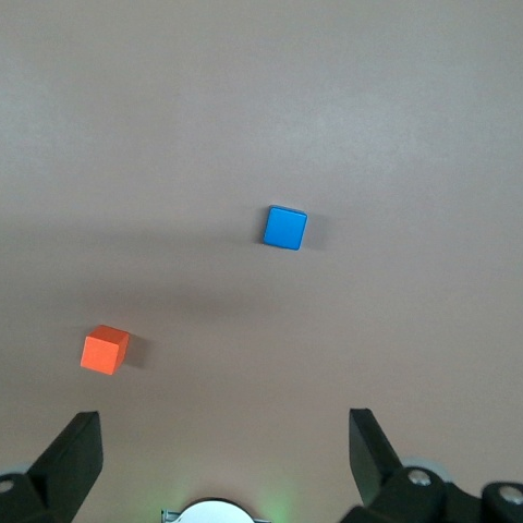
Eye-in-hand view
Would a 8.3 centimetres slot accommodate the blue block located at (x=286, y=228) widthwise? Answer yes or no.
Yes
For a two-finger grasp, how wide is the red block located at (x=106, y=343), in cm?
Roughly 5.7 centimetres
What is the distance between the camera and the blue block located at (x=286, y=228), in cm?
Roughly 55.9 centimetres
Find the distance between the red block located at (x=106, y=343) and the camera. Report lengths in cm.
Roughly 60.6 centimetres
